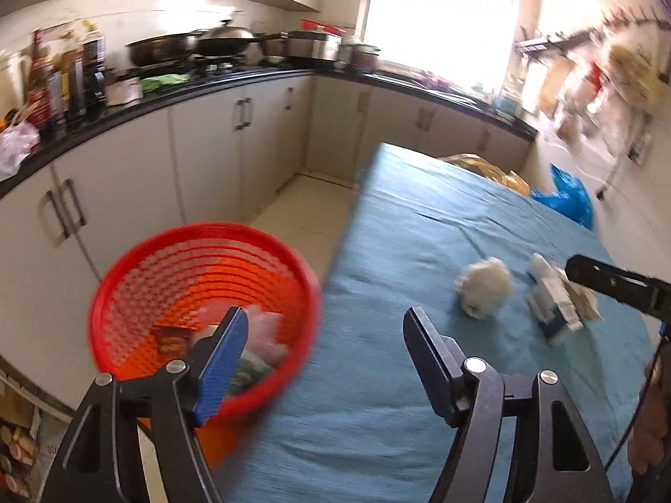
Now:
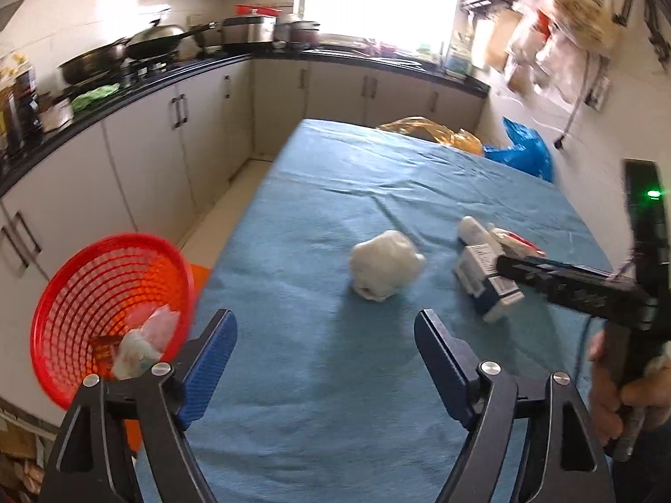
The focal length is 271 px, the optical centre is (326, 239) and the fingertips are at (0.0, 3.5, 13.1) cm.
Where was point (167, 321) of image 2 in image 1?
[265, 320]
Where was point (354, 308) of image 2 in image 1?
[461, 324]
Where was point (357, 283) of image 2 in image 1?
[467, 302]
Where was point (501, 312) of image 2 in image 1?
[562, 337]
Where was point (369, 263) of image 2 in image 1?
[485, 284]
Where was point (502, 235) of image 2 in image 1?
[563, 273]
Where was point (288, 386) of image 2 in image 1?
[415, 390]
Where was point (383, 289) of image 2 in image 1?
[487, 308]
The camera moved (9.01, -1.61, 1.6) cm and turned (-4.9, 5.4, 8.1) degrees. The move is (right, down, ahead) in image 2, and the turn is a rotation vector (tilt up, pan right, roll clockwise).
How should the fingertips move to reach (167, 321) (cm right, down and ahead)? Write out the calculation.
Match in image 1: (265, 320)
Lens distortion: too large to triangulate
Depth ≈ 23.4 cm
Right of the camera ≈ -16.2 cm
Down from the camera ≈ 8.4 cm
From the fingertips = (right, down, depth) − fingertips = (-16.2, 8.4, 23.4) − (0.0, 3.5, 13.1) = (-16.2, 4.9, 10.3) cm
Would the fingertips close on that exact spot? no
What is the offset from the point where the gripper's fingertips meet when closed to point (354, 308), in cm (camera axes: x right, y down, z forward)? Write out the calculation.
Match in image 1: (461, 324)
Lens distortion: too large to triangulate
Depth ≈ 22.6 cm
Right of the camera ≈ 2.4 cm
Down from the camera ≈ 5.9 cm
From the fingertips = (right, down, depth) − fingertips = (2.4, 5.9, 22.6) − (0.0, 3.5, 13.1) = (2.4, 2.4, 9.5) cm
Would the fingertips close on that exact spot? no
